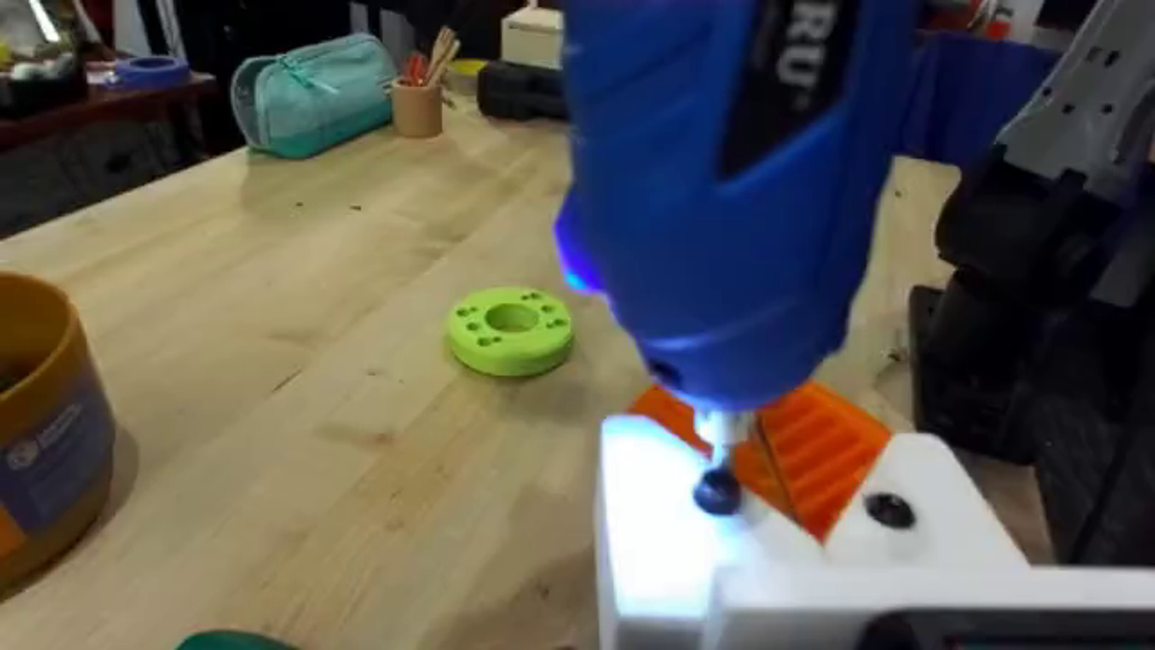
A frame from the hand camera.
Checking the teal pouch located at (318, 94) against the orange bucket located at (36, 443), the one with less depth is the orange bucket.
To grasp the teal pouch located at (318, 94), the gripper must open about 11.6cm.
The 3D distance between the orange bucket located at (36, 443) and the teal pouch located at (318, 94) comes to 53.5cm.
